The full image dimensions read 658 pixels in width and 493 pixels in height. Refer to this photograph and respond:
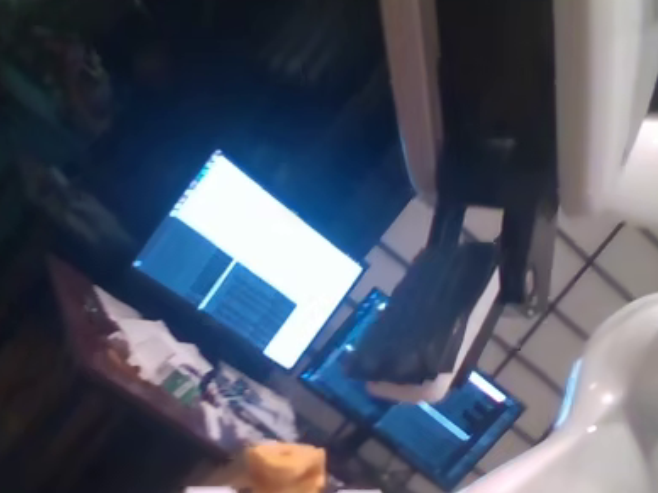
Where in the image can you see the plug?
(282,470)

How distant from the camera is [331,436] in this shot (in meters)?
2.534

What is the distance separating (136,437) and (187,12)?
51.88 inches

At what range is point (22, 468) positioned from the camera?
2191 millimetres

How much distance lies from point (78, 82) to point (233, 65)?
17.66 inches

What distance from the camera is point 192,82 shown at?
3012 mm

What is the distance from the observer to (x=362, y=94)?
124.24 inches

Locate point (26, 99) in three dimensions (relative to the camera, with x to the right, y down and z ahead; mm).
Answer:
(-834, -406, 2855)

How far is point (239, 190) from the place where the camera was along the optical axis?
231.5 centimetres

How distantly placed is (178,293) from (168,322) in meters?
0.082

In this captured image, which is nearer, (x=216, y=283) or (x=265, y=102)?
(x=216, y=283)

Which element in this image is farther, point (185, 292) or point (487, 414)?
point (487, 414)

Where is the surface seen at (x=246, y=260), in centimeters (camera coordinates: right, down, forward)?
(-18.7, 3.1, 234.3)

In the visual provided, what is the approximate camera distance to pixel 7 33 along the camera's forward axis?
9.281ft

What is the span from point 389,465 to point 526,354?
46.32 inches

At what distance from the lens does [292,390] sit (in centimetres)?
248.5

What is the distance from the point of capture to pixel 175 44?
2.989 metres

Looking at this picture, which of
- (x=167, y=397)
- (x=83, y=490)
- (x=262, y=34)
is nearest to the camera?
(x=167, y=397)
